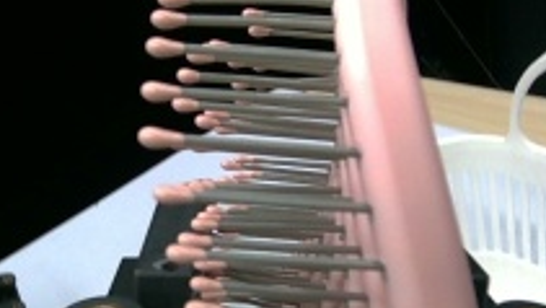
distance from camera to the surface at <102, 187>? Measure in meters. roughly 1.106 m
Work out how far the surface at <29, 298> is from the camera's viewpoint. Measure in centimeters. roughly 44.3 cm
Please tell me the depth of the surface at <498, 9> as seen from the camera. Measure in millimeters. roughly 1322 mm
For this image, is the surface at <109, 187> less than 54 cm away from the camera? no
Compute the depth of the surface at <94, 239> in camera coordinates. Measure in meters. roughly 0.478 m
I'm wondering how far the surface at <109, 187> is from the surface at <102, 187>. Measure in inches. roughly 0.6 in
